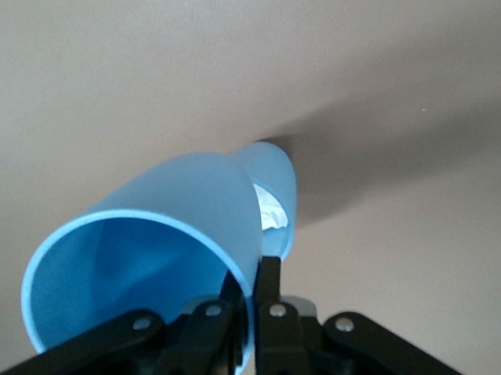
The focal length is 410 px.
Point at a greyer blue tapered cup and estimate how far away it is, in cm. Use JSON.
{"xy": [157, 246], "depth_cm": 20.3}
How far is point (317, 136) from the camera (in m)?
0.36
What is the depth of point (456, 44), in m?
0.32
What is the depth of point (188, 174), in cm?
15.3
